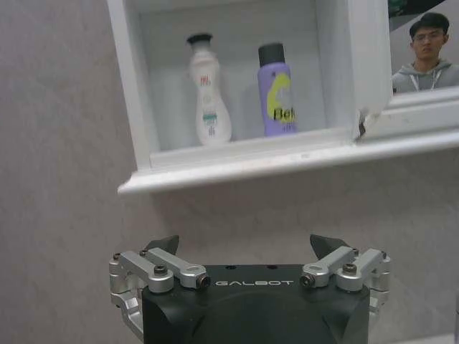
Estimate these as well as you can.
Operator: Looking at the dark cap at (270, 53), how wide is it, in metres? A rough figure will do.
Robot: 0.03
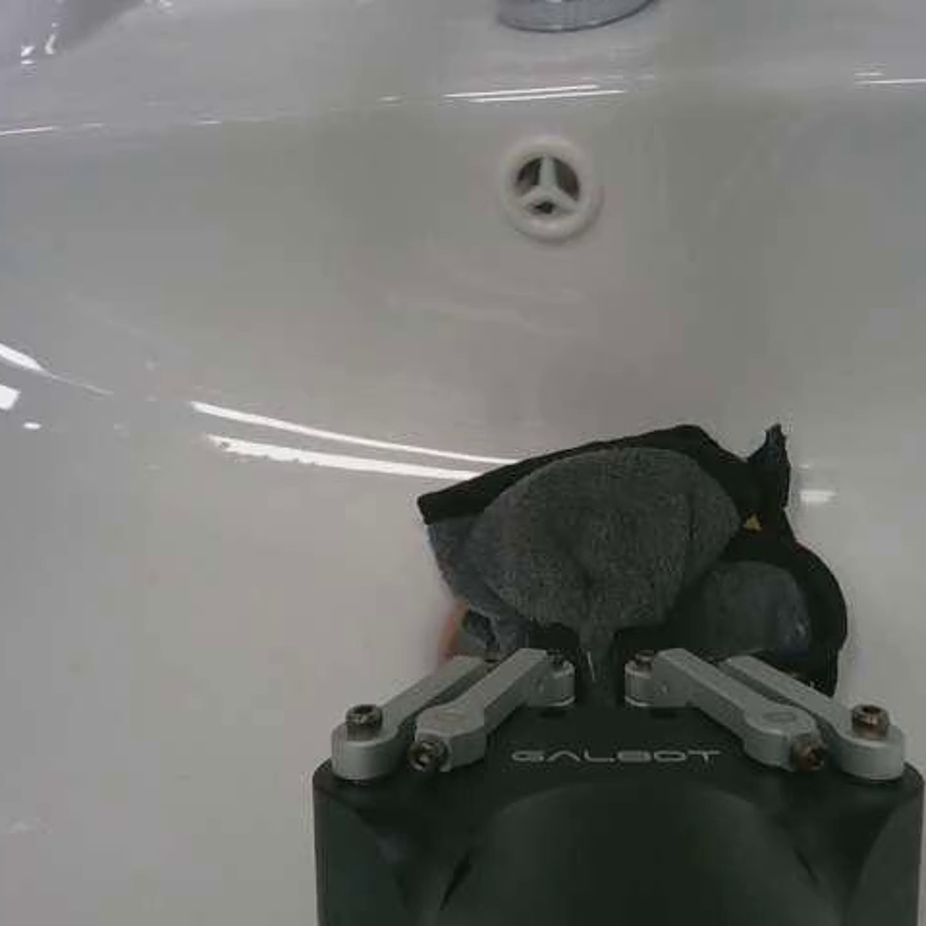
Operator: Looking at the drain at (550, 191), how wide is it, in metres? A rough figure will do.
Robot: 0.03
